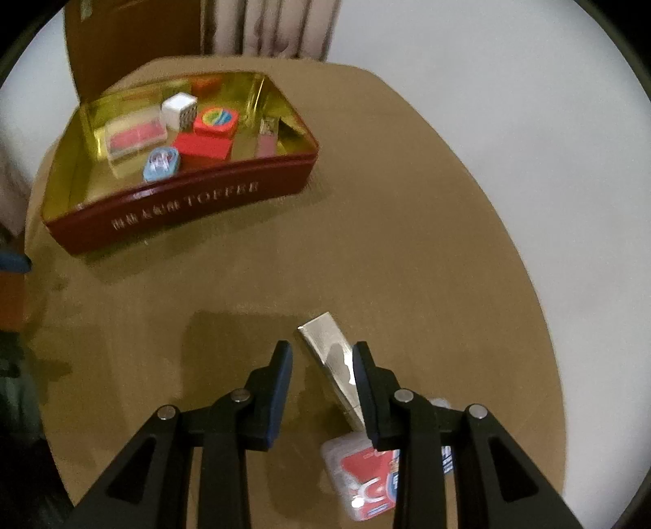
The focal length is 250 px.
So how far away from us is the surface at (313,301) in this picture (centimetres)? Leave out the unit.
21.3
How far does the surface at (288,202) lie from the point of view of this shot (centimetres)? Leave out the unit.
24.6
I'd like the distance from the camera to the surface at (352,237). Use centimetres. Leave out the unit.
25.3
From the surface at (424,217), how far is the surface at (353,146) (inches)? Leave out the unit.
5.5
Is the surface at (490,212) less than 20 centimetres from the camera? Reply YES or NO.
NO.
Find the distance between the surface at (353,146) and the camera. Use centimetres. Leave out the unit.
31.2
